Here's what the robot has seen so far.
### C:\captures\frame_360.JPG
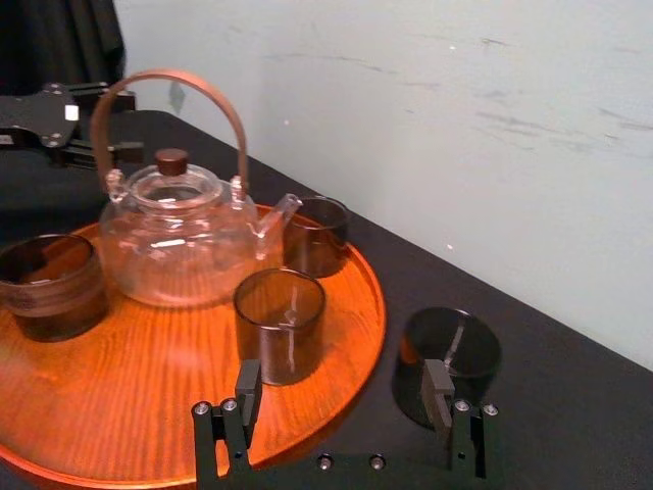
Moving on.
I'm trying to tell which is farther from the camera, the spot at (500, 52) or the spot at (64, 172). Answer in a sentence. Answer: The spot at (64, 172) is the farther one.
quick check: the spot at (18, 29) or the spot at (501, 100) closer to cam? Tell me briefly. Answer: The spot at (501, 100).
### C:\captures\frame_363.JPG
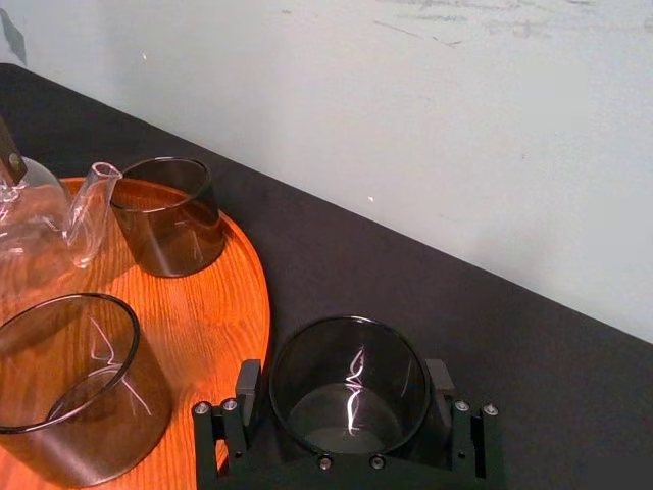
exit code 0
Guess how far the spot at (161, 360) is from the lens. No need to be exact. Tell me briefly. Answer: Roughly 24 cm.
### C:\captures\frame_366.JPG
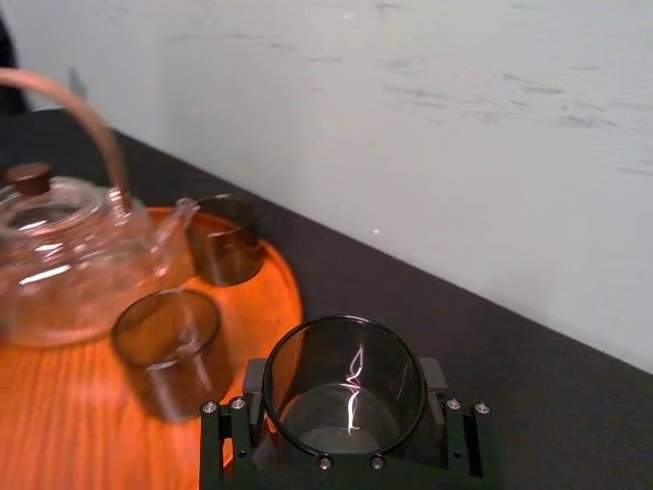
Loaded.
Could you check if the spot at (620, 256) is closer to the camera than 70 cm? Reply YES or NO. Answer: YES.
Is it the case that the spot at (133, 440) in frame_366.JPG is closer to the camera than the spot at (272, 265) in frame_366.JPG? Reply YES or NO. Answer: YES.
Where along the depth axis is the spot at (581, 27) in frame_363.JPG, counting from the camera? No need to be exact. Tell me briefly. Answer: 20 cm or so.
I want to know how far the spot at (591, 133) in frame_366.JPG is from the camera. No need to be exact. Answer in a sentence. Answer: I'd say 27 cm.
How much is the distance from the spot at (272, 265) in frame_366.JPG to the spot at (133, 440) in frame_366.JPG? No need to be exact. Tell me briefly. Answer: Best guess: 19 cm.
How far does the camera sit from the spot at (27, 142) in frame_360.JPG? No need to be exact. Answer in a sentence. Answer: The depth is 35 cm.
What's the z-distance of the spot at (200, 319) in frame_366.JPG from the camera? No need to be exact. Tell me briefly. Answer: Maybe 28 cm.
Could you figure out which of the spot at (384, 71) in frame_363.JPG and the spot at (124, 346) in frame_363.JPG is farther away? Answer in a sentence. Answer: The spot at (384, 71) in frame_363.JPG is farther.
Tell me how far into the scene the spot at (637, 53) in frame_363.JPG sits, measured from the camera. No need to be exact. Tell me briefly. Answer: Around 19 cm.
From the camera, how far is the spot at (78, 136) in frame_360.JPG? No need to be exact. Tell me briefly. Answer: Looks like 37 cm.
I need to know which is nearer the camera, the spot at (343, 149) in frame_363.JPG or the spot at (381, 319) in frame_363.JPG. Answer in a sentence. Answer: That would be the spot at (381, 319) in frame_363.JPG.
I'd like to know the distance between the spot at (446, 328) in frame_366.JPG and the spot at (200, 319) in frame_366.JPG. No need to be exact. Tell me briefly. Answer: Approximately 20 cm.
